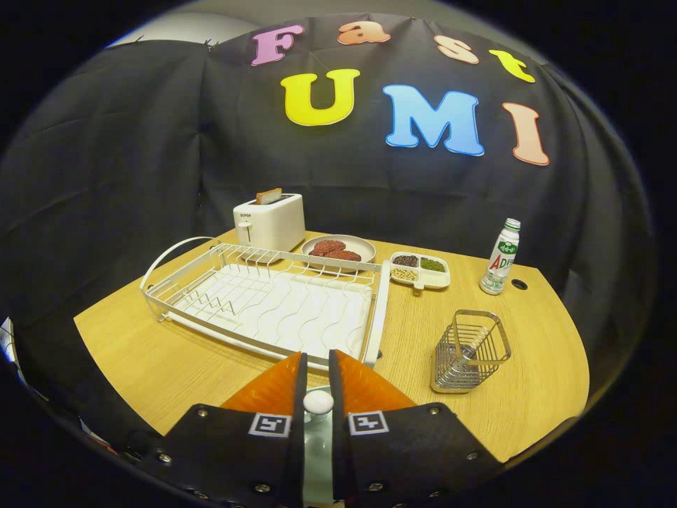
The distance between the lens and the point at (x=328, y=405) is 3.1 inches.
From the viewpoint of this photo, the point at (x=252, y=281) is 18.8 inches away.
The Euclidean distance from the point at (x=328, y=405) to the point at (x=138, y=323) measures 18.5 inches.
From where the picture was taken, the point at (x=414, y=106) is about 23.6 inches away.
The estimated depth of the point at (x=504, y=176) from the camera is 24.2 inches.
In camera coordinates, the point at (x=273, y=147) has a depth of 30.2 inches.
